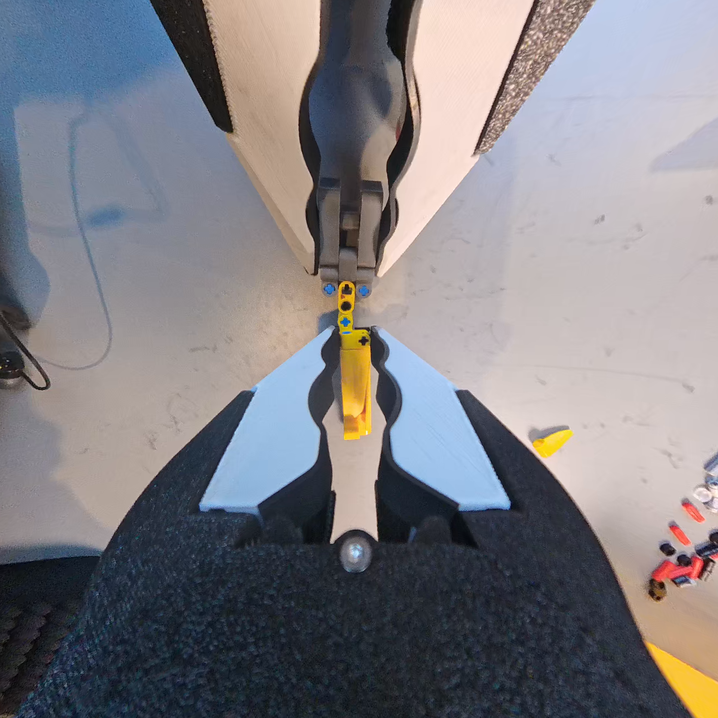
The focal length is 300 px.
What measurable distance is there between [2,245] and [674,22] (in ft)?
1.07

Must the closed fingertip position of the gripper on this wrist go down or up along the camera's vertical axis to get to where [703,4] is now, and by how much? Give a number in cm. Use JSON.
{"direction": "up", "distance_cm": 13.2}

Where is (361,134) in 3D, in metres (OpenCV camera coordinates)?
(0.001, -0.104, 0.139)

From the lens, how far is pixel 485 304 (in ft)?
0.53

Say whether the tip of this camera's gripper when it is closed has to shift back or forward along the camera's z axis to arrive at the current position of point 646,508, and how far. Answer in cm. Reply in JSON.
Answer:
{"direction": "forward", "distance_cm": 4.1}

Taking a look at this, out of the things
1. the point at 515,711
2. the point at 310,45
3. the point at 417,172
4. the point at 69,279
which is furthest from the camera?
the point at 69,279

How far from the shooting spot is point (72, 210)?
5.88 inches

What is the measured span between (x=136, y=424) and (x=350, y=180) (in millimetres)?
184

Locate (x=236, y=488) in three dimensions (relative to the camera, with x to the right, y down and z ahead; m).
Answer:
(-0.027, 0.028, 0.066)

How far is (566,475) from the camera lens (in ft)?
0.62

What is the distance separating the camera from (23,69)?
0.437 ft

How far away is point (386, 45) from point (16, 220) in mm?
196

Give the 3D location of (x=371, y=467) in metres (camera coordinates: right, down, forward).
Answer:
(0.008, 0.068, 0.189)

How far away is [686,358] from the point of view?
166 millimetres

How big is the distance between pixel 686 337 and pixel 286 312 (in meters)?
0.22

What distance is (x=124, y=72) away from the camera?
133 mm

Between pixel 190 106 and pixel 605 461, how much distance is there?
293 mm

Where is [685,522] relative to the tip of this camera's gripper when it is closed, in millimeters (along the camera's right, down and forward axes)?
(213, 121, 44)

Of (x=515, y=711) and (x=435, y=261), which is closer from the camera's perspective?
(x=515, y=711)

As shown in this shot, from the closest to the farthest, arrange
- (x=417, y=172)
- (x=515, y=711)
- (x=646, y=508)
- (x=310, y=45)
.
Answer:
(x=515, y=711) < (x=310, y=45) < (x=417, y=172) < (x=646, y=508)

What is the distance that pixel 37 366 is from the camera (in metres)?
0.17

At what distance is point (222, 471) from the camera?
7.0cm

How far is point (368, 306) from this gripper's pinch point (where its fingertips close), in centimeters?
1.7

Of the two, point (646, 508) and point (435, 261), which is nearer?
point (435, 261)

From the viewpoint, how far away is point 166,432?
7.21 inches

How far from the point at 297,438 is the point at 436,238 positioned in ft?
0.40

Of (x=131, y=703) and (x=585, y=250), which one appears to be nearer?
(x=131, y=703)
